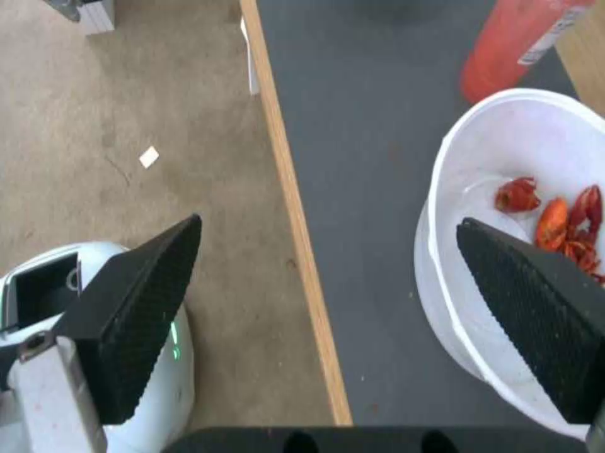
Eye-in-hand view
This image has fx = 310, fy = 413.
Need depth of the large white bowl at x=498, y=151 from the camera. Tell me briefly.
About 34.9 cm.
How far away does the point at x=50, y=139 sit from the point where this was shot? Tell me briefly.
Roughly 116.7 cm from the viewpoint.
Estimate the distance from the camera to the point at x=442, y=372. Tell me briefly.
Close to 32.6 cm.
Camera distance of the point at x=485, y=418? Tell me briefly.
It's 31.7 cm away.
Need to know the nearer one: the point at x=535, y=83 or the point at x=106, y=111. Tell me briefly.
The nearer one is the point at x=535, y=83.
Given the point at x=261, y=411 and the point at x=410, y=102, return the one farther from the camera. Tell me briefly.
That's the point at x=261, y=411.
